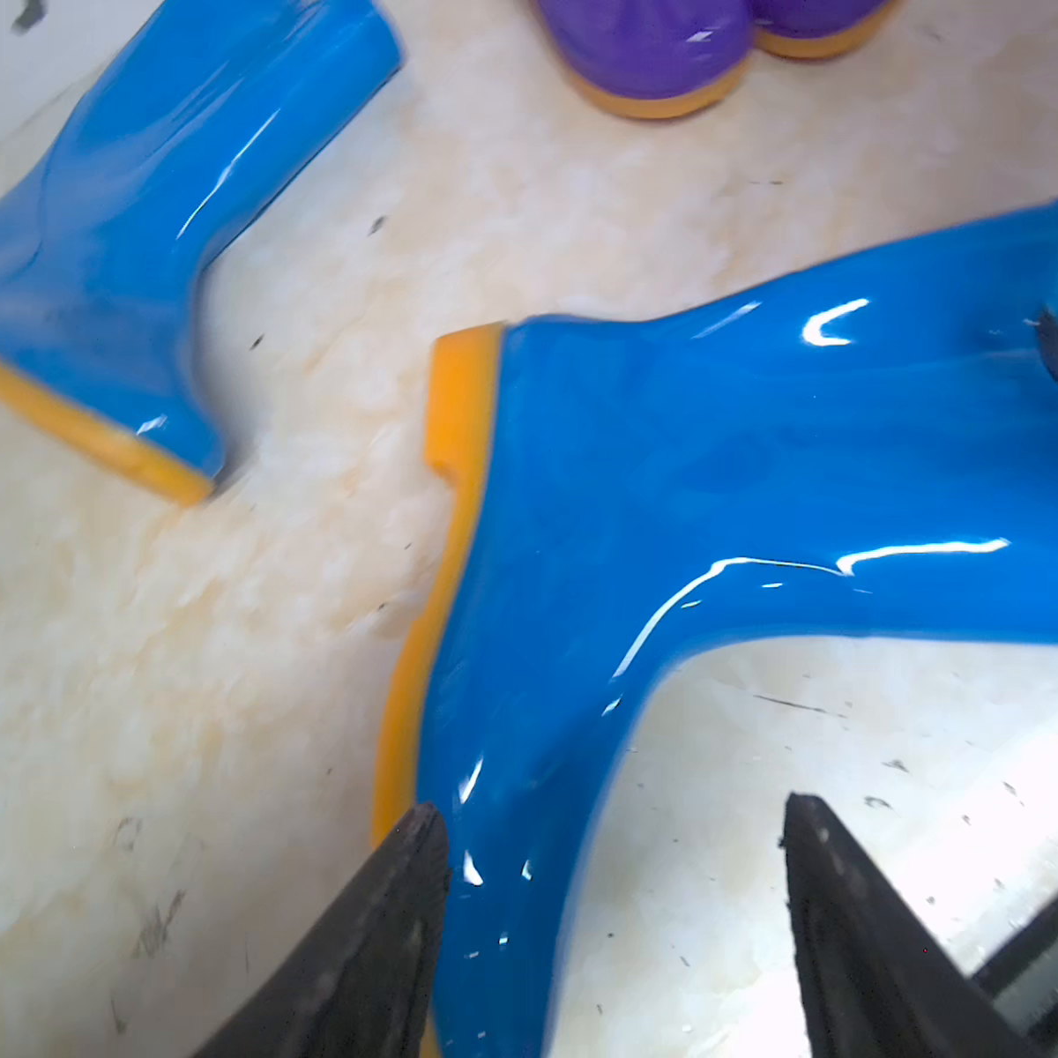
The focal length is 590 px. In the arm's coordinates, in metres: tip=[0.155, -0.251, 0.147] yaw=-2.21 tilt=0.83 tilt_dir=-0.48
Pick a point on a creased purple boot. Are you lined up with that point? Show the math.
Creased purple boot: at (653, 56)
Where the gripper would land, going straight down: (667, 783)
Offset right in the picture ≈ 0.009 m (measured in the arm's xy plane; from this camera angle, the point appears left of the landing spot)
Offset up in the picture ≈ 0.305 m
Picture right, in the arm's axes = (cos(yaw), sin(yaw)) = (cos(-2.21), sin(-2.21)) = (-0.597, -0.803)
Picture up, in the arm's axes = (-sin(yaw), cos(yaw)) = (0.803, -0.597)
Move = offset right * picture right + offset up * picture up = 0.009 * (-0.597, -0.803) + 0.305 * (0.803, -0.597) = (0.240, -0.189) m
Target = tip + move = (0.155, -0.251) + (0.240, -0.189) = (0.395, -0.440) m
Length of the move = sqrt(0.240^2 + (-0.189)^2) = 0.305 m
Lined up (within 0.02 m)? 0.305 >= 0.02, so no
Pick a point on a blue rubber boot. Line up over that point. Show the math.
Blue rubber boot: at (54, 295)
Where the gripper would land, going straight down: (667, 783)
Offset right in the picture ≈ -0.278 m
Offset up in the picture ≈ 0.201 m
Picture right, in the arm's axes = (cos(yaw), sin(yaw)) = (cos(-2.21), sin(-2.21)) = (-0.597, -0.803)
Picture up, in the arm's axes = (-sin(yaw), cos(yaw)) = (0.803, -0.597)
Move = offset right * picture right + offset up * picture up = -0.278 * (-0.597, -0.803) + 0.201 * (0.803, -0.597) = (0.327, 0.103) m
Target = tip + move = (0.155, -0.251) + (0.327, 0.103) = (0.482, -0.148) m
Length of the move = sqrt(0.327^2 + 0.103^2) = 0.343 m
Lined up before the move (within 0.02 m)? 0.343 >= 0.02, so no
